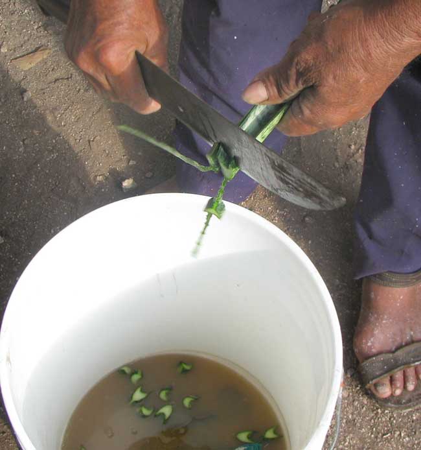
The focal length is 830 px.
Judging by the image, how wide do you think the green plant stalk at (168, 148) is? 0.6 centimetres.
Judging by the image, how wide do you think the cut plant piece at (263, 120) is? 3.4 centimetres.
Can you tell how far the green plant stalk at (168, 148) is from the camera? 84.4 centimetres.
